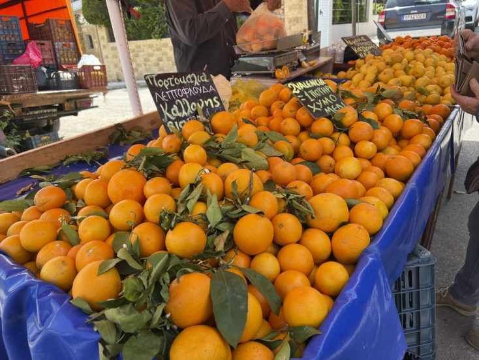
How much distance separates the camera from the plastic bag at pixel [260, 31] (centimeters)? No need to be exact. Write numbers in words.

Two hundred thirty-three centimetres

camera-to-spot at pixel [406, 130] minus camera-to-spot at pixel [240, 254] (centimeters)? No need to be exact. Write numbers in words.

Forty-eight centimetres

Which has more distance from the camera: the weighing scale or the spot at pixel [161, 172]?

The weighing scale

Give the range difference of the market stall table at pixel [293, 74] relative to the spot at pixel [235, 179]. [centimeters] No need to be exact. Write numbers in words.

One hundred fourteen centimetres

